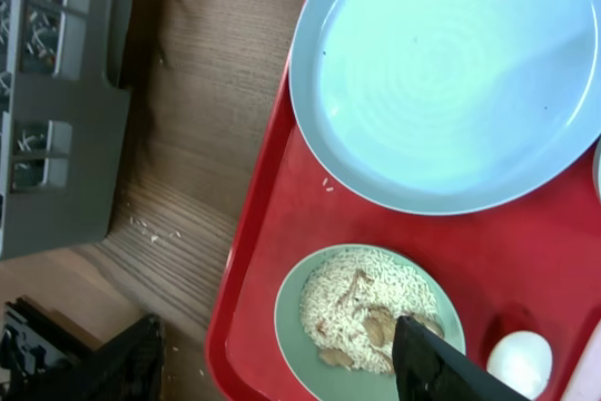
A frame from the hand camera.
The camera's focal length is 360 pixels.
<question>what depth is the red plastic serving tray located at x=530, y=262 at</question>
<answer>About 22.5 cm.</answer>
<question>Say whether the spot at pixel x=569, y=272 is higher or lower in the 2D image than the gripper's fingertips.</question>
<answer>Higher.</answer>
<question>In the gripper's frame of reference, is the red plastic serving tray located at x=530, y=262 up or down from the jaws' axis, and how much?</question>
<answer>5.8 cm down.</answer>
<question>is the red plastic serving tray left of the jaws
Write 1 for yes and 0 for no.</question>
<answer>0</answer>
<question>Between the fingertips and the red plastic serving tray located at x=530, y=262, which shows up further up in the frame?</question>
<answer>The red plastic serving tray located at x=530, y=262.</answer>
